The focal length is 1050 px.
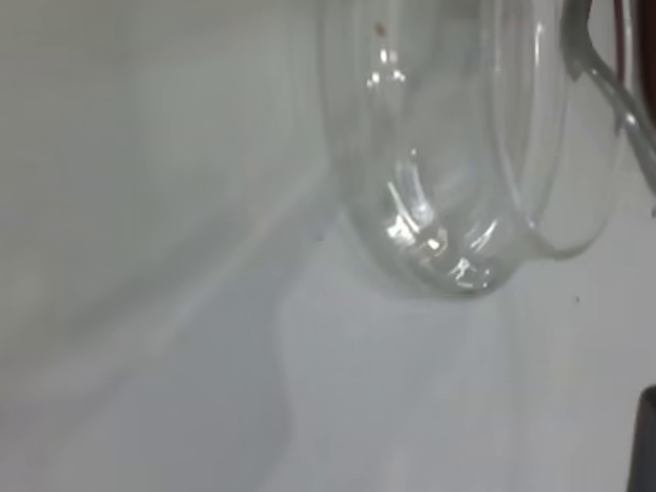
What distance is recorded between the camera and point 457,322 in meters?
0.214

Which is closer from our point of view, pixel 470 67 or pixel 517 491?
pixel 470 67

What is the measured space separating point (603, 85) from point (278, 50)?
0.503 ft

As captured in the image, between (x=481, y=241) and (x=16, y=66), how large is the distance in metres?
0.127

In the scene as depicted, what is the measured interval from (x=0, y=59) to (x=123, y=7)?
0.78 inches

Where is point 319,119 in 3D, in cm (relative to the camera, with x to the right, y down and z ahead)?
(-0.1, -2.0, 16.4)

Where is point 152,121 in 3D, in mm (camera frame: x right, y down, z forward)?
(-22, -16, 132)

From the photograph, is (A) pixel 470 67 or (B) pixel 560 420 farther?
(B) pixel 560 420

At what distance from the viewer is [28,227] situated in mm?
116

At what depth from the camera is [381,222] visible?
183 millimetres

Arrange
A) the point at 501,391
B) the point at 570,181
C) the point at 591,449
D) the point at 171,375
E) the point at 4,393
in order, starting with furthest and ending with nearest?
1. the point at 591,449
2. the point at 570,181
3. the point at 501,391
4. the point at 171,375
5. the point at 4,393

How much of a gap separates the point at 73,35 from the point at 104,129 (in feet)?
0.038

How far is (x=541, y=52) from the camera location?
239 mm

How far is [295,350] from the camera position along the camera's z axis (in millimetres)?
163

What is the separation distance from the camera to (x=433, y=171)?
0.654ft

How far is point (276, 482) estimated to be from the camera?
0.161 metres

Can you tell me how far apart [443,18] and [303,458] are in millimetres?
87

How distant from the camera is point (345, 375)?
0.579 ft

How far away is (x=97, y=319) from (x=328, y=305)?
5.2cm

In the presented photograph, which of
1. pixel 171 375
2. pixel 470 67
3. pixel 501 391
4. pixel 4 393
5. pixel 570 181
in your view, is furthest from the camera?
pixel 570 181

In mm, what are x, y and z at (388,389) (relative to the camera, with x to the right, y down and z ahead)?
(11, 26, 190)

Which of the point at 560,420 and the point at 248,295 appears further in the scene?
the point at 560,420

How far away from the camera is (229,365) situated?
0.149 m
